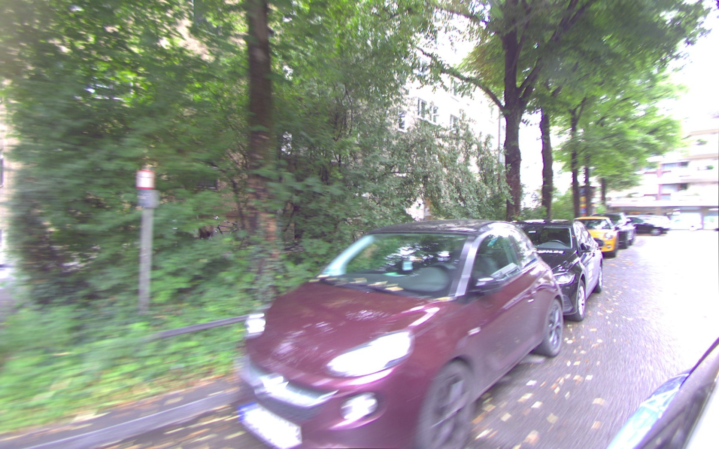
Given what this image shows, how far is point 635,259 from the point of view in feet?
38.6

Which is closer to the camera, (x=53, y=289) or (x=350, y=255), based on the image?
(x=350, y=255)

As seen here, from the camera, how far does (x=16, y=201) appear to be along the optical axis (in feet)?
13.4

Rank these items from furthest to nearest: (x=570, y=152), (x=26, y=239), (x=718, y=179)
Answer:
(x=718, y=179), (x=570, y=152), (x=26, y=239)

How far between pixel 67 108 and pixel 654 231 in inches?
1440

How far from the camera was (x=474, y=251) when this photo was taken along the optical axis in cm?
294

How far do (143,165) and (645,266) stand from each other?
12.3 m

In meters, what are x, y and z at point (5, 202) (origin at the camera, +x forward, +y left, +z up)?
(3.96, 3.73, 0.18)

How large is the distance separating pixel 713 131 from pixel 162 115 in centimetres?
5898

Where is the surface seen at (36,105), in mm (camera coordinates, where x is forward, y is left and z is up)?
(4875, 4170, 1445)

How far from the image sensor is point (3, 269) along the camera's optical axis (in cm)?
357

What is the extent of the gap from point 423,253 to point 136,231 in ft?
12.6

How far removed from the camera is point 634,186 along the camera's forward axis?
4856 cm

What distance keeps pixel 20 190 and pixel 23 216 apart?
0.37 metres

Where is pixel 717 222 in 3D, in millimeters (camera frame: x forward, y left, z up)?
(42972, -41929, -263)

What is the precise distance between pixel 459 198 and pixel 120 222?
708cm

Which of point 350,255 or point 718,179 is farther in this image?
point 718,179

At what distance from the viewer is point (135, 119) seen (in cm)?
588

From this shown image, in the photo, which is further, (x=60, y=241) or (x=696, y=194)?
(x=696, y=194)

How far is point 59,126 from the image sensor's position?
466 cm

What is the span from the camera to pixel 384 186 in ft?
27.3

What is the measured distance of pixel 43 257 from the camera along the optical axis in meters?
4.73

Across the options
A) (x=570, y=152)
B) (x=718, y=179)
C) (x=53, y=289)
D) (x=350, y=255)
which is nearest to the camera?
(x=350, y=255)
